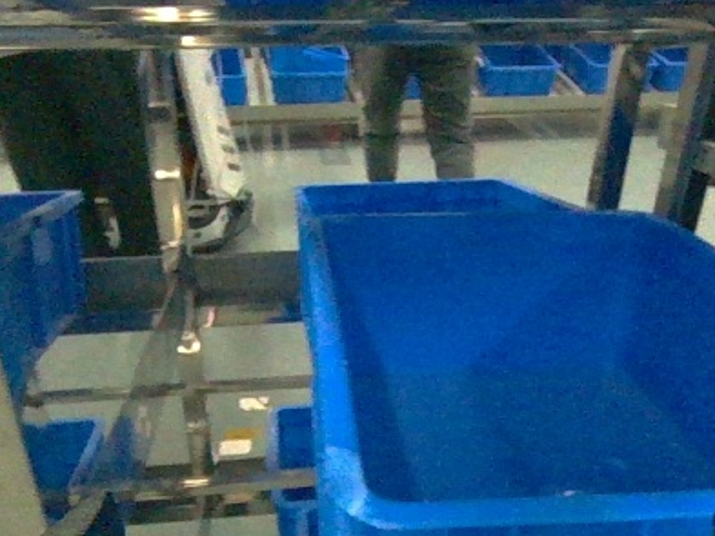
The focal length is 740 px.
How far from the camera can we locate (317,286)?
0.499 m

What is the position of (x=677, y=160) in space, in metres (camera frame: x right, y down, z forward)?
(0.456, -0.152, 1.063)

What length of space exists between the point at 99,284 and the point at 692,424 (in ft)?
2.587

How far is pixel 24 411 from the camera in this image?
0.330m

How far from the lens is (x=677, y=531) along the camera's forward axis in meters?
0.262

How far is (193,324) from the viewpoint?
105.3 cm

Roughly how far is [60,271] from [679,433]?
29.07 inches

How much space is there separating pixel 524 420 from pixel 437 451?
0.310 feet

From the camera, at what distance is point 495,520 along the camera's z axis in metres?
0.254

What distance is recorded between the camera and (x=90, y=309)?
1.038m

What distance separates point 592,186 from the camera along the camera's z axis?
3.729 feet

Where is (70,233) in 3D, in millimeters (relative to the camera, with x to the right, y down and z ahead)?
(-368, -43, 955)

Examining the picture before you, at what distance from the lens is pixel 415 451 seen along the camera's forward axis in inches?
23.47

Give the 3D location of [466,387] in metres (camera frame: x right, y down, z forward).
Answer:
(0.103, 0.115, 0.692)

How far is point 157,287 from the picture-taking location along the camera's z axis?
104.1 cm
